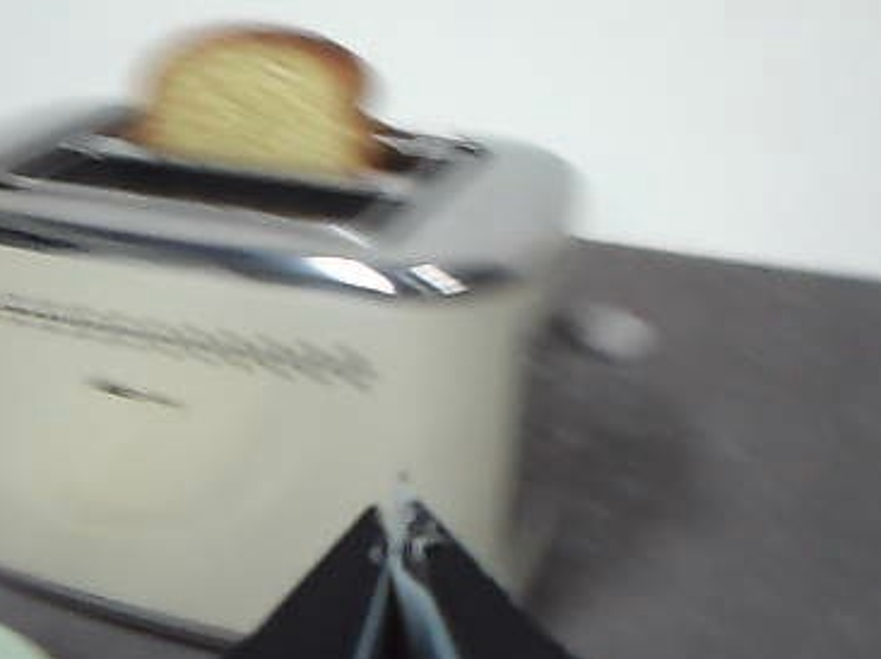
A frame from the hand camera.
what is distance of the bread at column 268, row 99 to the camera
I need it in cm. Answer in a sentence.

Relative to the camera, the bread at column 268, row 99 sits at a depth of 41.2 cm.

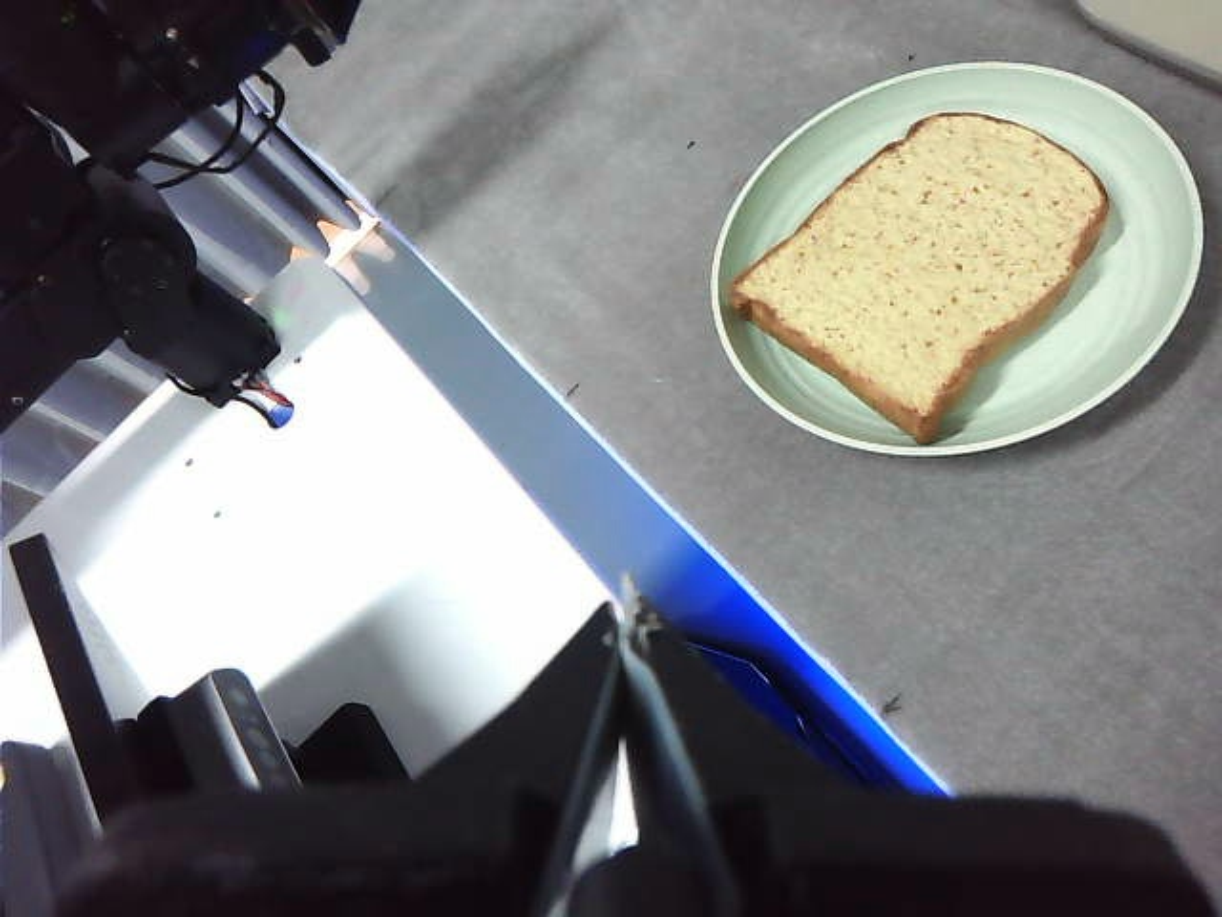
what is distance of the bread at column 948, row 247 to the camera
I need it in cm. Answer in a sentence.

Relative to the camera, the bread at column 948, row 247 sits at a depth of 37.3 cm.

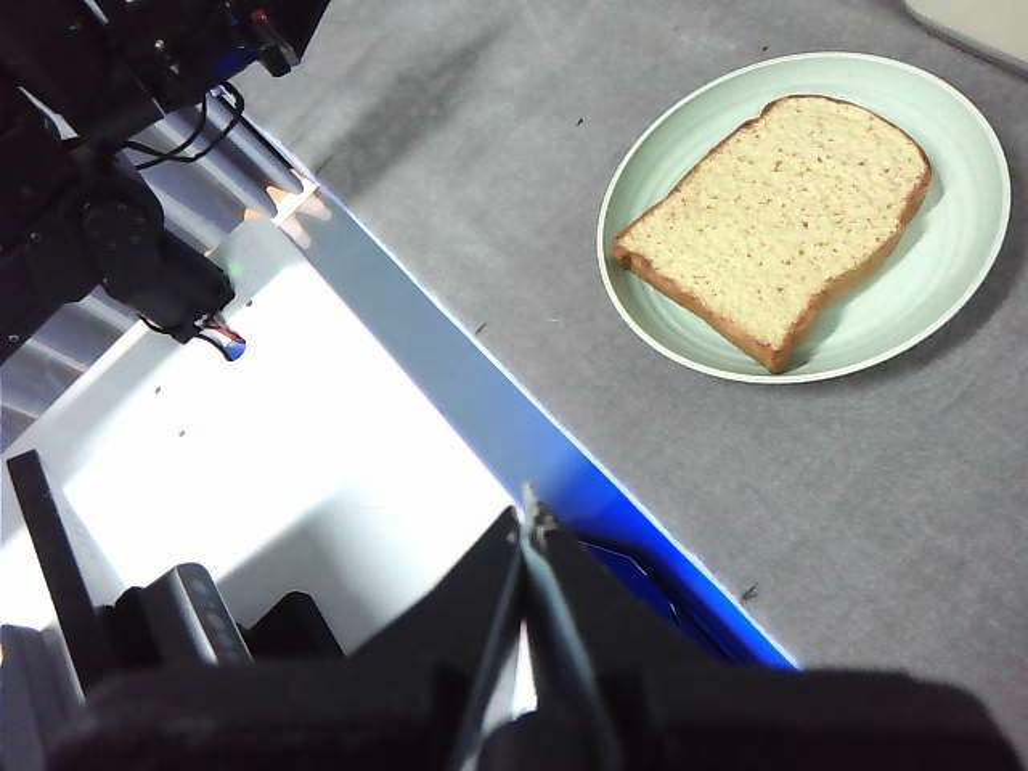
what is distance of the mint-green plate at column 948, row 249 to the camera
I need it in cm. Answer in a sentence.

Relative to the camera, the mint-green plate at column 948, row 249 sits at a depth of 35.3 cm.

